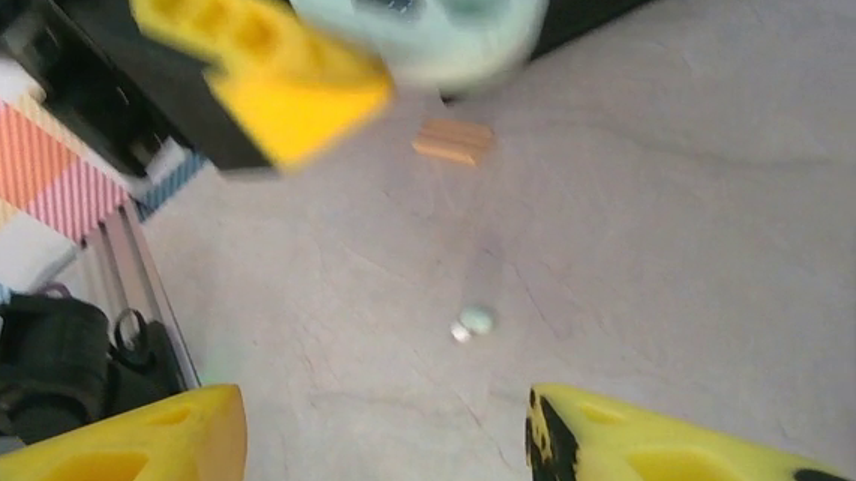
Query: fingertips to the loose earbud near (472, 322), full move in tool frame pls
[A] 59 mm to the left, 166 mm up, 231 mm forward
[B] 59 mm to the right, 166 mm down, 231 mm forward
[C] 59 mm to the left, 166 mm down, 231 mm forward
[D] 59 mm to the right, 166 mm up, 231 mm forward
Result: [B]
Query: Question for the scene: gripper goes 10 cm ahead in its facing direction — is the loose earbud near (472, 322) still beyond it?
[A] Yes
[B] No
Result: [A]
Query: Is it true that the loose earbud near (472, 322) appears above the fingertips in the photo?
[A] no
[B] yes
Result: [B]
